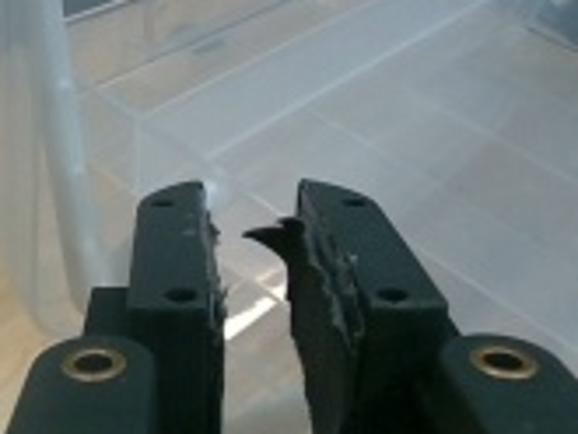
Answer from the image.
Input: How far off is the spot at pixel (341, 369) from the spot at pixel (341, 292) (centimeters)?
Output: 1 cm.
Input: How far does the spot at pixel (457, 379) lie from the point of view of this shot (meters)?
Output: 0.08 m.
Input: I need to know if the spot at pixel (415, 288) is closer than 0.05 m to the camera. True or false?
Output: False.
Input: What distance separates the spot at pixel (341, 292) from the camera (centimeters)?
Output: 9 cm.
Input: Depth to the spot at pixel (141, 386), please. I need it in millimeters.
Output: 71 mm.
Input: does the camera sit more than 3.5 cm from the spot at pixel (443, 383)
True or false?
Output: True.
